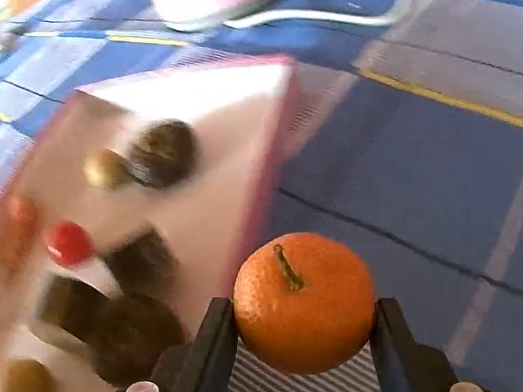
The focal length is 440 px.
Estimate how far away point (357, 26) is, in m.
0.34
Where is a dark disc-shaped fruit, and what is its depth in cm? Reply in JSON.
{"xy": [163, 153], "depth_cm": 23.9}
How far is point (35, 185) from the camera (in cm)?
27.5
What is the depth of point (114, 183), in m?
0.26
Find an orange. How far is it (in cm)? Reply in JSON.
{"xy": [302, 291], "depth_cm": 10.5}
